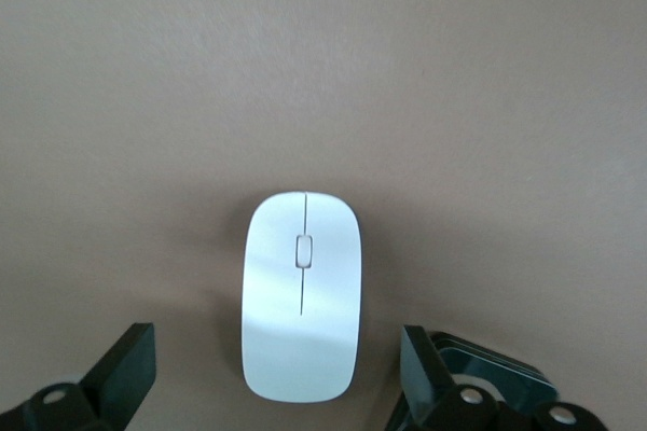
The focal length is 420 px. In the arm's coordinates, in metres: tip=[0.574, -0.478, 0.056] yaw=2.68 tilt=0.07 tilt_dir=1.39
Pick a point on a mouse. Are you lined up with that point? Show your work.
Mouse: at (303, 250)
Spot straight below the gripper: (282, 290)
Error right in the picture ≈ 0.011 m
Error up in the picture ≈ 0.019 m
Picture right, in the arm's axes = (cos(yaw), sin(yaw)) = (cos(2.68), sin(2.68)) = (-0.895, 0.445)
Picture up, in the arm's axes = (-sin(yaw), cos(yaw)) = (-0.445, -0.895)
Move = error right · picture right + error up · picture up = 0.011 · (-0.895, 0.445) + 0.019 · (-0.445, -0.895) = (-0.018, -0.012) m
Goal = tip + move = (0.574, -0.478) + (-0.018, -0.012) = (0.556, -0.490) m
Length of the move = √((-0.018)² + (-0.012)²) = 0.022 m
Lined up (within 0.02 m)? 0.022 ≥ 0.02, so no
